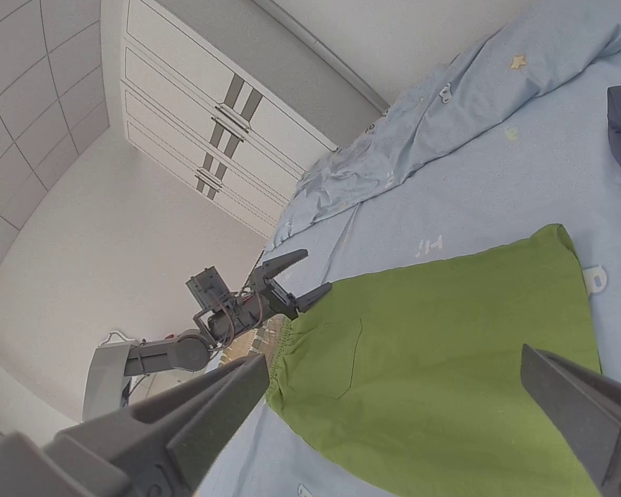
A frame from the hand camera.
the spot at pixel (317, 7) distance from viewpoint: 119.1 centimetres
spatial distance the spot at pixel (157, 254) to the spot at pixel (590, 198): 382.9 centimetres
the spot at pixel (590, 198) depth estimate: 17.6 centimetres
